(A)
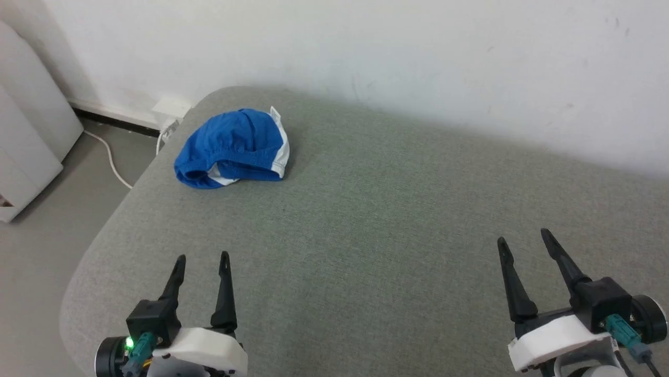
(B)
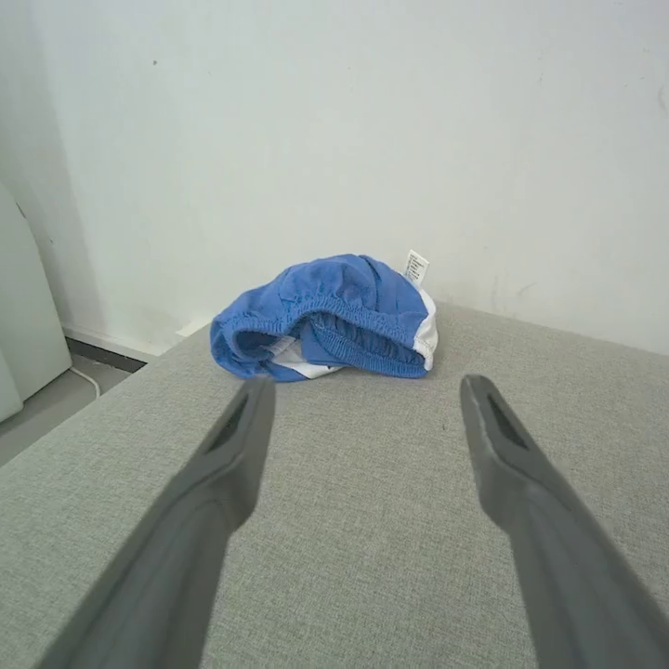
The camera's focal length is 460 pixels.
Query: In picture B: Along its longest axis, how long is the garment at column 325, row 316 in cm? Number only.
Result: 17.8
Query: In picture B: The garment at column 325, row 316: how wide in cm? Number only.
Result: 9.1
